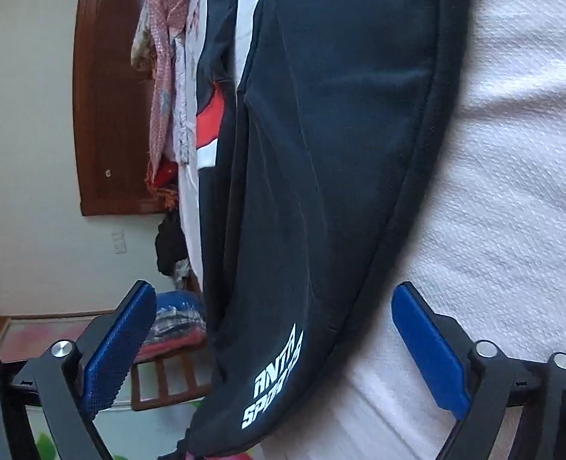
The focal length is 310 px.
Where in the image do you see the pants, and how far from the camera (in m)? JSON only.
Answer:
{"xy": [334, 92], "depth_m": 0.125}

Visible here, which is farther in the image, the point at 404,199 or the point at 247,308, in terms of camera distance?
the point at 247,308

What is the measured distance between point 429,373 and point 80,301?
7.995ft

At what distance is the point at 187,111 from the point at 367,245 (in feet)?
2.850

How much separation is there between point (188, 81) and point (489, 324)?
0.889 meters

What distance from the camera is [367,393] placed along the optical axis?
15.2 cm

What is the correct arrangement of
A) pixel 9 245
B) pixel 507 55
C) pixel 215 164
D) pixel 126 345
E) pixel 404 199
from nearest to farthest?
1. pixel 507 55
2. pixel 126 345
3. pixel 404 199
4. pixel 215 164
5. pixel 9 245

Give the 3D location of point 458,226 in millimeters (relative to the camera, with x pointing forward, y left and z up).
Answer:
(93, -59, 0)

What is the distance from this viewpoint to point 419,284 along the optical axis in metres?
0.113

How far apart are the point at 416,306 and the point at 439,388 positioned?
0.029m

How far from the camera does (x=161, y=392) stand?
1154mm

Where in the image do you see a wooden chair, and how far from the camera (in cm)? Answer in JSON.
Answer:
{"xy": [169, 371], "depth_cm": 130.4}

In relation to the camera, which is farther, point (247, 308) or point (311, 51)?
point (247, 308)

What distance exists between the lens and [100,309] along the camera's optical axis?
198.9cm

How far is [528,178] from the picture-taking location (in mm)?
67

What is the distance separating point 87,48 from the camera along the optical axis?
138.6 centimetres

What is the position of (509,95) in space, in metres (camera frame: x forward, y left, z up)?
(0.065, -0.066, 0.037)

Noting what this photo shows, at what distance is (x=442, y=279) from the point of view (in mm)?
102

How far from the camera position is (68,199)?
1.678 m
